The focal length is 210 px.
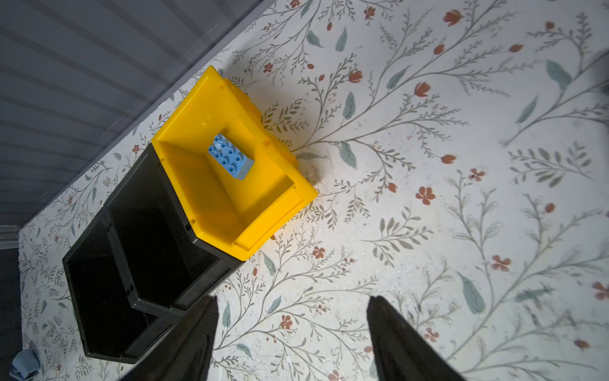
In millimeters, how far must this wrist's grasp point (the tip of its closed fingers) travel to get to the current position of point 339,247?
159

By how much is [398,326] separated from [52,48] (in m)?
0.489

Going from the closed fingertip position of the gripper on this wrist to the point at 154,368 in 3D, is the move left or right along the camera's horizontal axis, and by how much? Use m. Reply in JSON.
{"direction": "left", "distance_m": 0.039}

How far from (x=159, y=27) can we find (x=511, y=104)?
17.93 inches

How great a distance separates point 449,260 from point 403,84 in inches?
6.93

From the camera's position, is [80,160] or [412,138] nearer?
[412,138]

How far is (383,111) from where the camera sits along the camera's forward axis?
24.1 cm

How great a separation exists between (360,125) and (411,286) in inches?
6.69

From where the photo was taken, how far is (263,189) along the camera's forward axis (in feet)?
0.945

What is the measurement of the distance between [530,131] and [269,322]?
328mm

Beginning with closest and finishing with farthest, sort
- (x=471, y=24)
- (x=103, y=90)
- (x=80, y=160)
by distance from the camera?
(x=471, y=24) < (x=103, y=90) < (x=80, y=160)

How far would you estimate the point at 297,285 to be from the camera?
26.0 cm

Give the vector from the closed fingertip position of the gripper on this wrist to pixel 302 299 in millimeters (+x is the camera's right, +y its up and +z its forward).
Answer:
(8, -76, 161)

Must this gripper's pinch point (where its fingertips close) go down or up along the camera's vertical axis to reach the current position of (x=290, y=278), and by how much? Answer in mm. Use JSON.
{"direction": "down", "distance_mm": 55}

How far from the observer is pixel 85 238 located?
1.030 ft

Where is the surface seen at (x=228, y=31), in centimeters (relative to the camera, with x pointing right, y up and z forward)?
(-11.6, 25.3, 37.2)

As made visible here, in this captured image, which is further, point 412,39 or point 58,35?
point 58,35

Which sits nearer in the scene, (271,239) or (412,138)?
(412,138)

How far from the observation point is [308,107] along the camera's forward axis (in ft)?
0.911

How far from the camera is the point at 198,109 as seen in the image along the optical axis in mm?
266

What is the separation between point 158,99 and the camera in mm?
427

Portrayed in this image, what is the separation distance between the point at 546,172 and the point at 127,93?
59.1cm

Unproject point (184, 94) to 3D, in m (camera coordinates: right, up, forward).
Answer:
(-0.192, 0.150, 0.370)

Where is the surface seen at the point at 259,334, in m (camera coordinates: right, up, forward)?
(-0.045, -0.176, 0.273)

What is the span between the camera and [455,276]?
20.1cm

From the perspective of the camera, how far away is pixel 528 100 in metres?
0.192

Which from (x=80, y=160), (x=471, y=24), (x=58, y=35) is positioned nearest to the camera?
(x=471, y=24)
